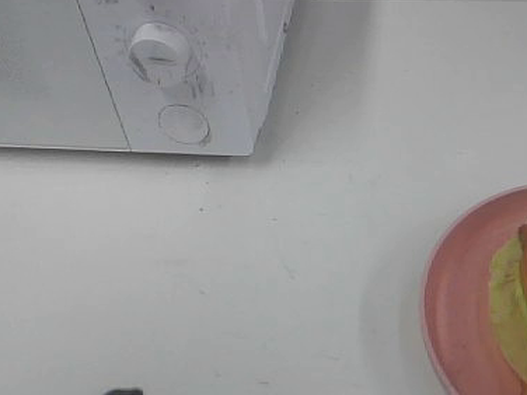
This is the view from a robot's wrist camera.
If the two vertical halves of the frame changed places, would the part of the plate @ (x=474, y=370) be found to the left of the centre line?
yes
Which way should the gripper drift, left or right, to bump into the microwave @ (x=79, y=48)?
left
Is the round button @ (x=181, y=122) closer to the image's right edge than to its left edge?
no
